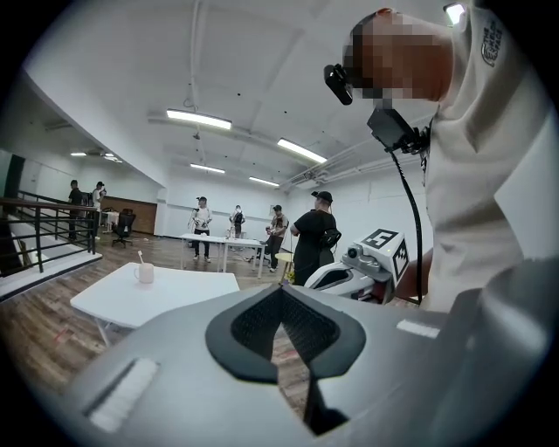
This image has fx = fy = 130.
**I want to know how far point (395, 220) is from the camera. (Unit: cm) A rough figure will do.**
230

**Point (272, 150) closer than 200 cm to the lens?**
no

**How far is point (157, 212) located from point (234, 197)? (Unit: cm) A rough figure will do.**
335

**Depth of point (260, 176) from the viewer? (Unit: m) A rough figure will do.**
5.13

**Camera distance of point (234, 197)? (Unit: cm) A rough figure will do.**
551

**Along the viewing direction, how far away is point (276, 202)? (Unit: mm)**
6172

